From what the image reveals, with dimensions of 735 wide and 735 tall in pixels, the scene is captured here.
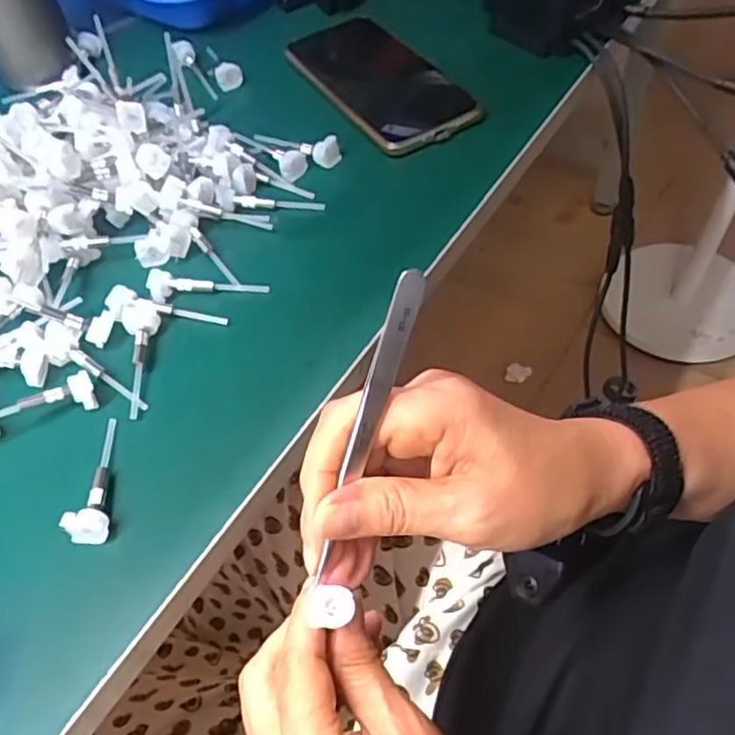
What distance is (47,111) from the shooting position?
475 mm

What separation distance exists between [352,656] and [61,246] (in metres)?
0.28

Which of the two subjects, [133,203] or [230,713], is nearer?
[133,203]

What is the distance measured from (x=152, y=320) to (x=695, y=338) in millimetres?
1091

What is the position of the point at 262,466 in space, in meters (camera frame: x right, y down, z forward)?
(-0.050, 0.048, 0.312)

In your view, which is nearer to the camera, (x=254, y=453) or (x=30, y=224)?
(x=254, y=453)

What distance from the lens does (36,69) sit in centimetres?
52.8

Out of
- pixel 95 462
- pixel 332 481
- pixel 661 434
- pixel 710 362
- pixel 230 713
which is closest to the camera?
pixel 332 481

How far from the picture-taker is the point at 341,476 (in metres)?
0.24

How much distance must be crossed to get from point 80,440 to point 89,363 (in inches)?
1.69

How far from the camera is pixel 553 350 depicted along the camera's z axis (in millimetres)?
1221

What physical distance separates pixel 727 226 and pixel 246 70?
1006mm

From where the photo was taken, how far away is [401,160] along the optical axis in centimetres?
44.2

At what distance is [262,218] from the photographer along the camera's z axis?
1.371 feet

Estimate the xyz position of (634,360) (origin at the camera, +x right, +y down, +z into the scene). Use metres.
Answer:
(0.461, -0.008, 1.137)

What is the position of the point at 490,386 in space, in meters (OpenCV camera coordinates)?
(0.224, 0.037, 1.194)

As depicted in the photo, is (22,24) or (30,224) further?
(22,24)

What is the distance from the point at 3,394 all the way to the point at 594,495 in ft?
0.98

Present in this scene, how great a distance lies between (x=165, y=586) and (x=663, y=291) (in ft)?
3.94

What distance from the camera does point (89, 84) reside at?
0.46m

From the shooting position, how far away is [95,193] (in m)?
0.40

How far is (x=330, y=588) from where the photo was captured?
26.0 centimetres

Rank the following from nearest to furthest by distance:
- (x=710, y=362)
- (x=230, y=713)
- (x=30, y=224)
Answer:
(x=30, y=224)
(x=230, y=713)
(x=710, y=362)
